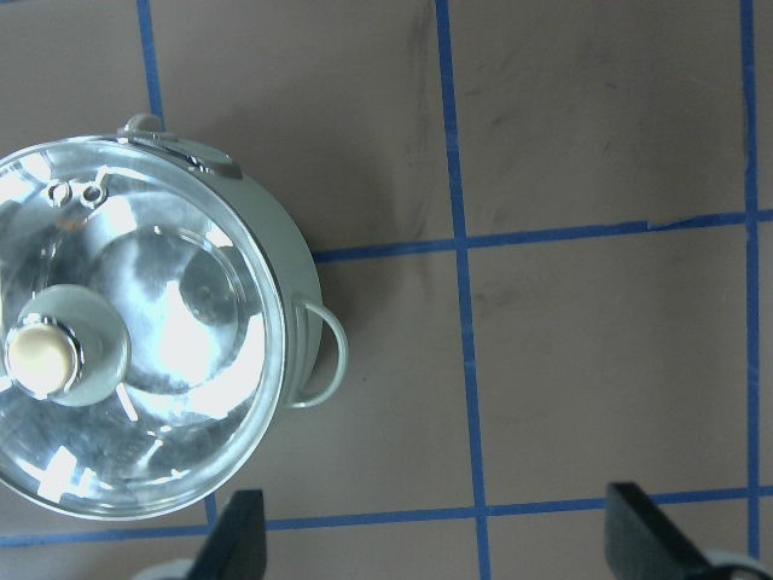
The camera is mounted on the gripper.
shift to point the jaws at the lid at pixel (143, 320)	left by 18.6 centimeters, then up by 1.5 centimeters
fingertip plane to the lid at pixel (143, 320)	23.5 centimeters
